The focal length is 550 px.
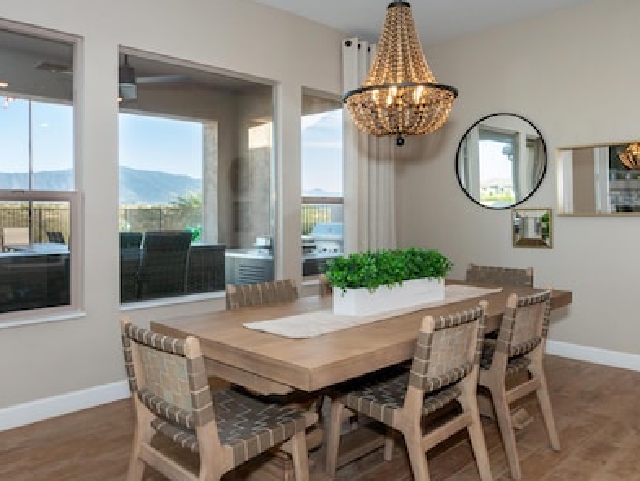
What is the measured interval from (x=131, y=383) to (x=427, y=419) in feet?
5.79

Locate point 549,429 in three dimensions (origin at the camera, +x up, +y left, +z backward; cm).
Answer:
(-92, -112, -276)

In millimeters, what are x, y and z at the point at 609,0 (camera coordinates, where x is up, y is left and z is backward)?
(1805, -2179, -4075)

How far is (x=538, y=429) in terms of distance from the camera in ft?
10.1

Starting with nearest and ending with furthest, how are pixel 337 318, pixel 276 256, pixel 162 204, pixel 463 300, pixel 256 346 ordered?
pixel 256 346, pixel 337 318, pixel 463 300, pixel 162 204, pixel 276 256

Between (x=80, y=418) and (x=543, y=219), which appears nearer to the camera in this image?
(x=80, y=418)

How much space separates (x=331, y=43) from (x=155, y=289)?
8.55 ft

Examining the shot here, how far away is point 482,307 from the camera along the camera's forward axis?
7.19ft

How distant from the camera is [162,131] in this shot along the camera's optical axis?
12.4 ft

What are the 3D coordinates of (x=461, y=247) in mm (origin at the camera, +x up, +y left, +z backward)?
(-53, -1299, -5078)

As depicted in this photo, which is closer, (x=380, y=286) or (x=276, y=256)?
(x=380, y=286)

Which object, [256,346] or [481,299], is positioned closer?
[256,346]

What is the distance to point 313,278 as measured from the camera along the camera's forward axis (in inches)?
189

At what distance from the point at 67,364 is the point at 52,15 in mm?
2045

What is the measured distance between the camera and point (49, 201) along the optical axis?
320 cm

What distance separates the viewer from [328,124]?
4.90m

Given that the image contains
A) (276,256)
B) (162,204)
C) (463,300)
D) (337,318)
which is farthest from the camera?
(276,256)

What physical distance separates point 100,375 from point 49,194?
1155 millimetres

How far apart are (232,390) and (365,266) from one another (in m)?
0.79

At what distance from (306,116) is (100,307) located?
2347 millimetres

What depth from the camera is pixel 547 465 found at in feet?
8.67

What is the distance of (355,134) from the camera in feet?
16.0

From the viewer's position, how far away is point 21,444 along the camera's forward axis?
9.30ft
